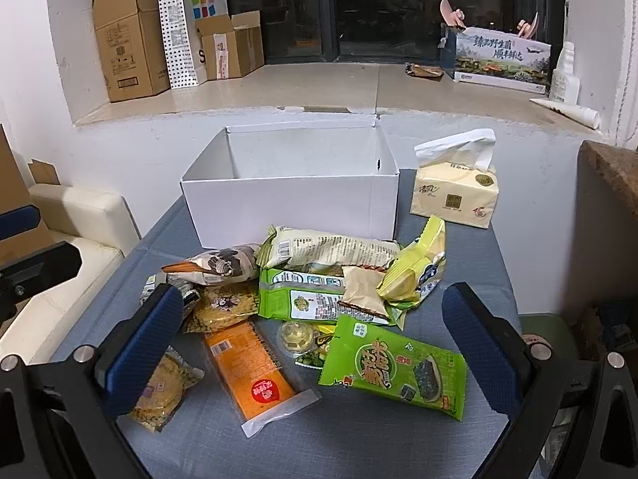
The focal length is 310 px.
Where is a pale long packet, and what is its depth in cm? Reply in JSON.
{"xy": [330, 248], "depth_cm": 36.3}
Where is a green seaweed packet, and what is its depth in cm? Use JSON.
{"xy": [392, 368], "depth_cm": 24.1}
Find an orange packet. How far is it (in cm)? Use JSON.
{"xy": [249, 368], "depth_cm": 27.4}
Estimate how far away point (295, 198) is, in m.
0.392
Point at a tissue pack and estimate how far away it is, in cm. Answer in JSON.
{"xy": [457, 191], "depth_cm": 42.3}
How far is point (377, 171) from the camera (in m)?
0.559
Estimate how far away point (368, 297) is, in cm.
30.0
